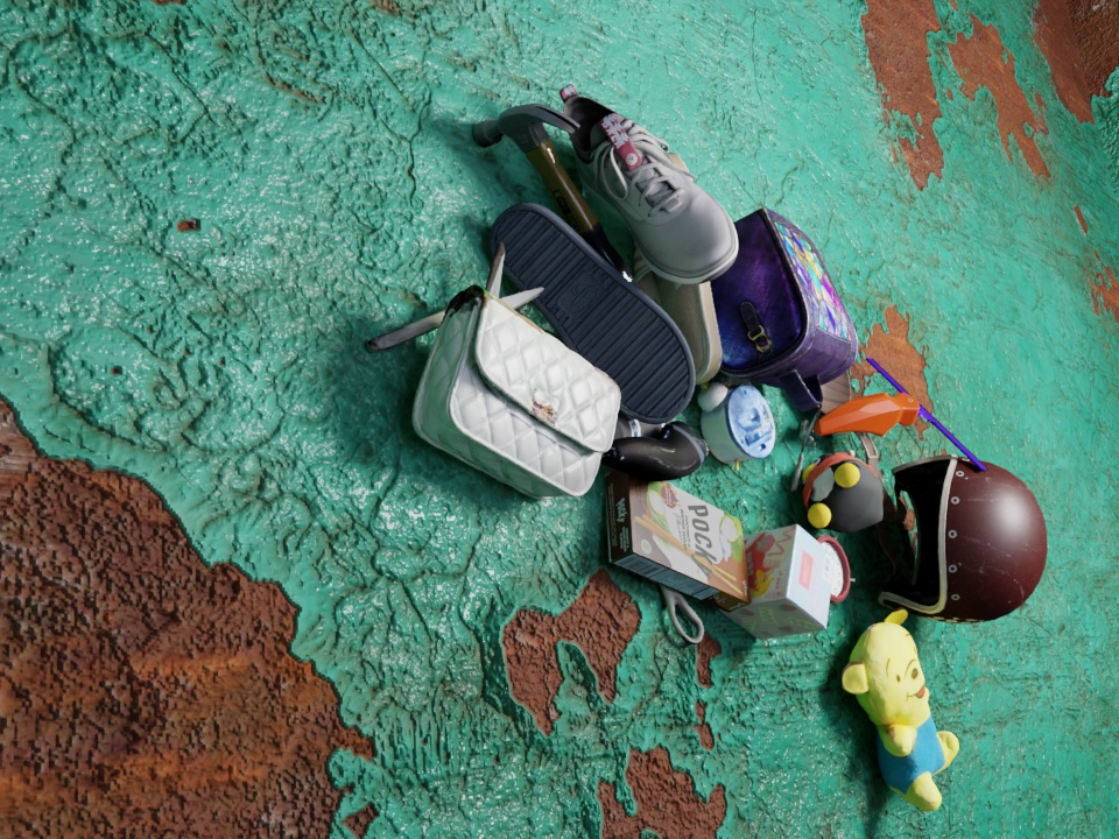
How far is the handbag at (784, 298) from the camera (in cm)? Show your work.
Edges: (794, 223), (795, 409)
True size parallel to the image plane ≈ 21.8 cm
Size in pixels = √((795 − 794)² + (409 − 223)²) = 186 px
Focal length ≈ 1070 px
Distance = focal length × true size / size in pixels = 1070 × 21.8 / 186 = 125.4 cm
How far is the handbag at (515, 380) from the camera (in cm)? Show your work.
Edges: (431, 347), (611, 444)
True size parallel to the image plane ≈ 18.3 cm
Size in pixels = √((611 − 431)² + (444 − 347)²) = 204 px
Distance = focal length × true size / size in pixels = 1070 × 18.3 / 204 = 96.0 cm
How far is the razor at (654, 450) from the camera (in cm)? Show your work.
Edges: (603, 464), (697, 435)
True size parallel to the image plane ≈ 9.8 cm
Size in pixels = √((697 − 603)² + (464 − 435)²) = 98 px
Distance = focal length × true size / size in pixels = 1070 × 9.8 / 98 = 107.0 cm
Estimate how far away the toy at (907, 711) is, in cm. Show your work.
Edges: (867, 628), (938, 808)
True size parallel to the image plane ≈ 23.7 cm
Size in pixels = √((938 − 867)² + (808 − 628)²) = 193 px
Distance = focal length × true size / size in pixels = 1070 × 23.7 / 193 = 131.4 cm
